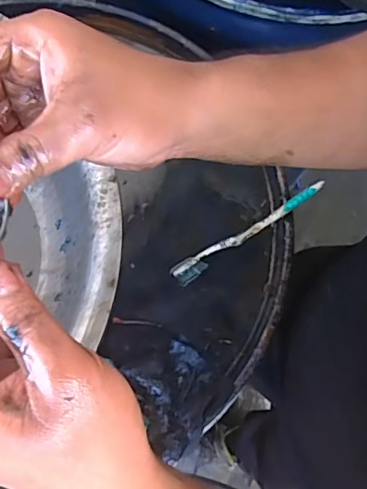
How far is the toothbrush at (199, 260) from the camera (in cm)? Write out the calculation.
Opposite edges: (175, 279), (323, 181)
True size parallel to the image plane ≈ 18.5 cm
Size in pixels = √((323 - 175)² + (279 - 181)²) = 178 px
Focal length ≈ 510 px
Depth = focal length × true size / size in pixels = 510 × 18.5 / 178 = 53.0 cm
